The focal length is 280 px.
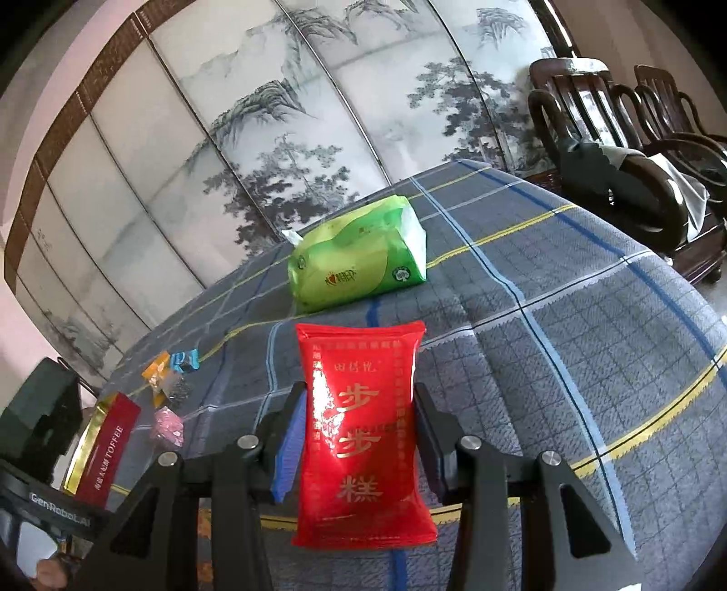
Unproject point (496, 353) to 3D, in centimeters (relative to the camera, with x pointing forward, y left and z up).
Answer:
(15.2, -8.3, -2.3)

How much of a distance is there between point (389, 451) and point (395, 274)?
162 millimetres

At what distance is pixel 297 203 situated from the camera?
3.307 feet

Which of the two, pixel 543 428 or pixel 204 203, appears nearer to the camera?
pixel 543 428

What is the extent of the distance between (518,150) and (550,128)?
0.19 meters

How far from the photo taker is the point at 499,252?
8.63 inches

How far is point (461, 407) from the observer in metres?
0.14

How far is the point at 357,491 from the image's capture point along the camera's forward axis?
3.71 inches

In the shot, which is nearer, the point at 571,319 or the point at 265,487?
the point at 265,487

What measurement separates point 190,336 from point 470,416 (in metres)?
0.50

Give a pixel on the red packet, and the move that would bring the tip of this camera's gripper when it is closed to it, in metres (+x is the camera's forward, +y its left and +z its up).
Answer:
(361, 437), offset (-0.024, 0.000, -0.013)

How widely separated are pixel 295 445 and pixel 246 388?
0.18 metres

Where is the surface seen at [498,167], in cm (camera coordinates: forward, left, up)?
(93.3, -57.8, 60.4)

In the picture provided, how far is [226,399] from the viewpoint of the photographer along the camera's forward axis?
24.6 cm

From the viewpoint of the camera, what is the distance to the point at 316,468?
0.10 metres

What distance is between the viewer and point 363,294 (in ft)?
0.84

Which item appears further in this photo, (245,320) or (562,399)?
(245,320)

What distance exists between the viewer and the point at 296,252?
0.28 m
